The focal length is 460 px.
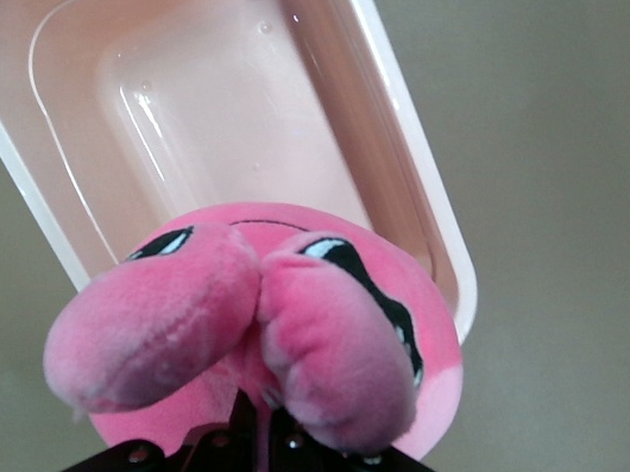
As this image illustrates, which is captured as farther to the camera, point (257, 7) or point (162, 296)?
point (257, 7)

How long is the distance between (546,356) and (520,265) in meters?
0.101

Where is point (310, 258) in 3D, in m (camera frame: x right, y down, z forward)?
(-0.001, 0.006, 0.126)

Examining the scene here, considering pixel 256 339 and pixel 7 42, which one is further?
pixel 7 42

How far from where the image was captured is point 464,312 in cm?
29.7

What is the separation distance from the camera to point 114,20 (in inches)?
14.59

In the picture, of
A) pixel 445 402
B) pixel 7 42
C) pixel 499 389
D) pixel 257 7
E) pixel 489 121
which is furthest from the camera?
pixel 499 389

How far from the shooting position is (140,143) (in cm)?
40.1

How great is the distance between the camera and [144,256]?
0.400ft

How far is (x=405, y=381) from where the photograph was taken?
0.109 meters

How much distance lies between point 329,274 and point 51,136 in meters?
0.296

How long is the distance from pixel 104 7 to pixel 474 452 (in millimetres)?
541

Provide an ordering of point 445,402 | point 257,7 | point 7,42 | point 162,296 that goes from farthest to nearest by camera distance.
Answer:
point 257,7
point 7,42
point 445,402
point 162,296

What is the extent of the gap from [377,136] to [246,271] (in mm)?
300

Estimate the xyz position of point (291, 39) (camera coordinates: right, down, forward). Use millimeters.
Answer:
(-20, -165, 386)

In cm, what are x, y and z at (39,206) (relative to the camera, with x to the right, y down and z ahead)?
(-16.8, -1.8, 27.5)

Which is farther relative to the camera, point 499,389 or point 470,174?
point 499,389

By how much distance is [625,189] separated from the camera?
0.423 metres

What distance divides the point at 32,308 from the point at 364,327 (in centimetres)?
43.4

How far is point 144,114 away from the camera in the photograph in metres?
0.397

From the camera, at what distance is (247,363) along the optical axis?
0.414ft

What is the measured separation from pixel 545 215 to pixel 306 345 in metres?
0.385

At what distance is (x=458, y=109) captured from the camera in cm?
40.3
